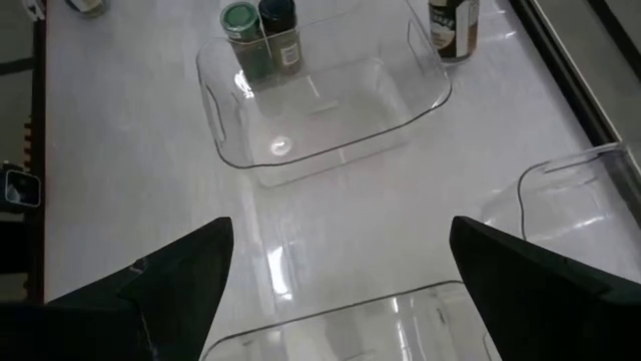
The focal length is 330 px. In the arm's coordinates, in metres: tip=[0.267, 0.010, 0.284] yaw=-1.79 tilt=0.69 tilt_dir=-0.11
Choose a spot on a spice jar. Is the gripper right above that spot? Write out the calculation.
Spice jar: pixel (278, 19)
Where the gripper would land: (351, 277)
Gap right in the image ~ -0.073 m
Gap up in the image ~ 0.284 m
Image right, in the arm's axes = (cos(yaw), sin(yaw)) = (cos(-1.79), sin(-1.79)) = (-0.217, -0.976)
Image up, in the arm's axes = (-sin(yaw), cos(yaw)) = (0.976, -0.217)
Move = gap right * image right + gap up * image up = -0.073 * (-0.217, -0.976) + 0.284 * (0.976, -0.217) = (0.293, 0.010) m
Goal = tip + move = (0.267, 0.010) + (0.293, 0.010) = (0.560, 0.020) m
Distance to move = sqrt(0.293**2 + 0.010**2) = 0.293 m
Lined up (within 0.02 m)? 0.293 >= 0.02, so no
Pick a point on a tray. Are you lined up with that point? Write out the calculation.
Tray: pixel (298, 123)
Where the gripper would land: (351, 277)
Gap right in the image ~ -0.065 m
Gap up in the image ~ 0.204 m
Image right, in the arm's axes = (cos(yaw), sin(yaw)) = (cos(-1.79), sin(-1.79)) = (-0.217, -0.976)
Image up, in the arm's axes = (-sin(yaw), cos(yaw)) = (0.976, -0.217)
Move = gap right * image right + gap up * image up = -0.065 * (-0.217, -0.976) + 0.204 * (0.976, -0.217) = (0.213, 0.019) m
Goal = tip + move = (0.267, 0.010) + (0.213, 0.019) = (0.480, 0.029) m
Distance to move = sqrt(0.213**2 + 0.019**2) = 0.214 m
Lined up (within 0.02 m)? 0.214 >= 0.02, so no
